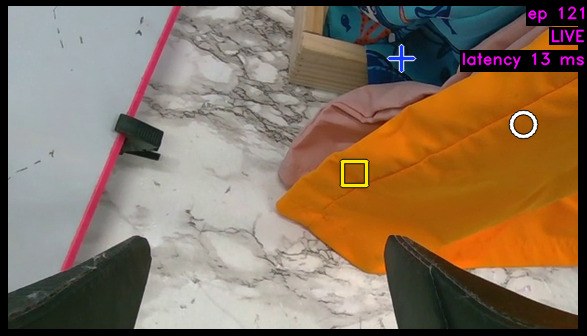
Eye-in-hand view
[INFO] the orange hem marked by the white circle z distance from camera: 17.4 cm
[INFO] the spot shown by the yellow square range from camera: 26.0 cm
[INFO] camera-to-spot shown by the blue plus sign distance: 32.4 cm
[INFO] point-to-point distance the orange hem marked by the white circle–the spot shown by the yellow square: 10.7 cm
